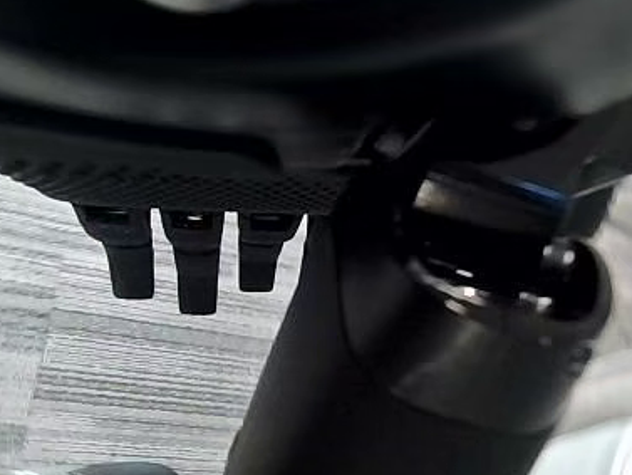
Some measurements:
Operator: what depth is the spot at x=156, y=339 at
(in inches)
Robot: 21.9in
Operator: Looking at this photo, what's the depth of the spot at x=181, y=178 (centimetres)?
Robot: 7.1cm
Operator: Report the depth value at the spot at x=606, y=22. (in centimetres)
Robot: 5.6cm
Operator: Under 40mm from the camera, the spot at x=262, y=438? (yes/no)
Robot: No
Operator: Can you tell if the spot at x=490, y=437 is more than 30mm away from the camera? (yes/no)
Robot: Yes
